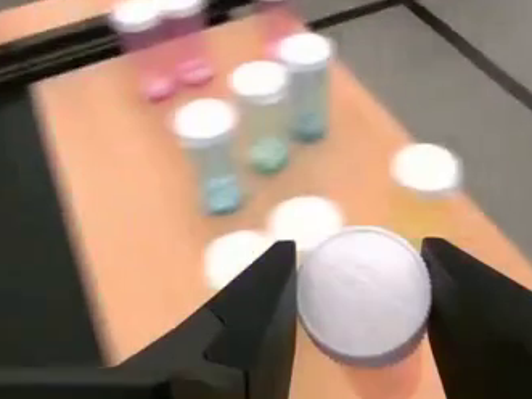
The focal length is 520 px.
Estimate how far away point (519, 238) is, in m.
1.440
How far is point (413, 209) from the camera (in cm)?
22.9
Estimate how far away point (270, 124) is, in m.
0.281
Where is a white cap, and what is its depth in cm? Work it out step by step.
Location: (364, 292)
Endpoints: (364, 227), (364, 362)
Span in the image = 362 − 227 = 135 px
Physical span ≈ 2.5 cm
Depth = focal length × physical span ÷ span in the image = 520 × 2.5 ÷ 135 = 9.6 cm
